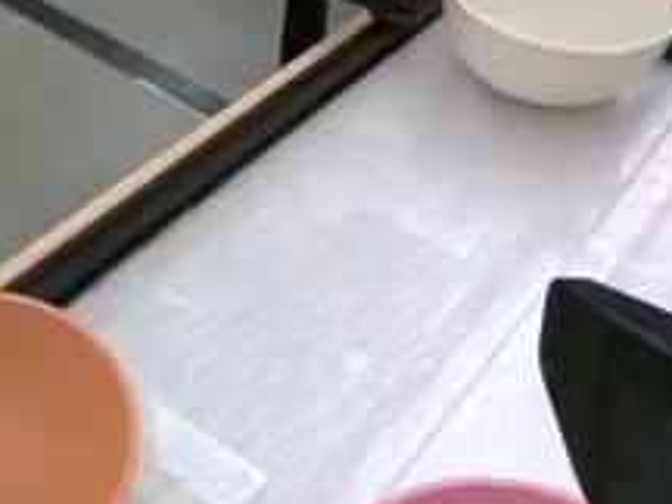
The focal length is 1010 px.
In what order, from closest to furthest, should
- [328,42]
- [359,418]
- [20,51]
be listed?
[359,418]
[328,42]
[20,51]

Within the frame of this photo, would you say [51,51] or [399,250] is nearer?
[399,250]

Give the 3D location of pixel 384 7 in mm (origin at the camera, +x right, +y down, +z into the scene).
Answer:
(32, -169, 699)

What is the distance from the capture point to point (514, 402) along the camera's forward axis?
1.706ft

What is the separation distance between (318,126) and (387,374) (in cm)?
19.3

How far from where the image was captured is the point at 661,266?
599mm

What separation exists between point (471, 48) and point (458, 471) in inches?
11.58

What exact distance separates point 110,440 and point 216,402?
0.10 metres

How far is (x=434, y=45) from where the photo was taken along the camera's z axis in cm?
72.4

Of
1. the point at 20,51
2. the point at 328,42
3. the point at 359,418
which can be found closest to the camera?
the point at 359,418

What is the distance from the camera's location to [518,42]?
0.62m

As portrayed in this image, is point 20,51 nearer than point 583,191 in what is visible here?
No

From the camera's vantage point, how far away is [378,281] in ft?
1.85

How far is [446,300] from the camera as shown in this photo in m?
0.56

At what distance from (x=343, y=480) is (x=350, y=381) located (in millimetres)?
56

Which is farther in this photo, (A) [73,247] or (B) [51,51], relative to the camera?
(B) [51,51]

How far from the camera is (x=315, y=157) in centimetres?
62.6

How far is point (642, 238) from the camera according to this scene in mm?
611

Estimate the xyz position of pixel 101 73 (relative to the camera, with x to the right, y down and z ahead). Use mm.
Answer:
(-421, -319, 1747)

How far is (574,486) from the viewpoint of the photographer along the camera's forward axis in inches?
19.23

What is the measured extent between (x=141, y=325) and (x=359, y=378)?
0.371 feet

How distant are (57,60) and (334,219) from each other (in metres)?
1.32

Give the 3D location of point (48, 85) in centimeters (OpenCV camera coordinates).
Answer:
(-50.8, -29.3, 171.0)
